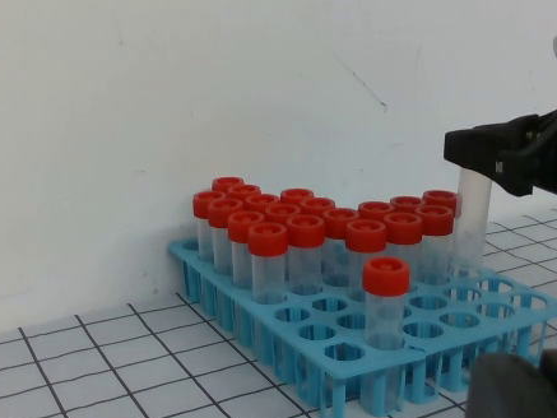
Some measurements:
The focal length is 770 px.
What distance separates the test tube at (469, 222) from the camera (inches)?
23.9 in from the camera.

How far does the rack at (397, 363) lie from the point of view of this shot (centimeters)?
The camera is 50.0 cm from the rack at (397, 363).

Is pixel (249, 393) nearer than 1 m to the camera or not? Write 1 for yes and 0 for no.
1

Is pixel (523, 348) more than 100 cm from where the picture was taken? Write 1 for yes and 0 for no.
0

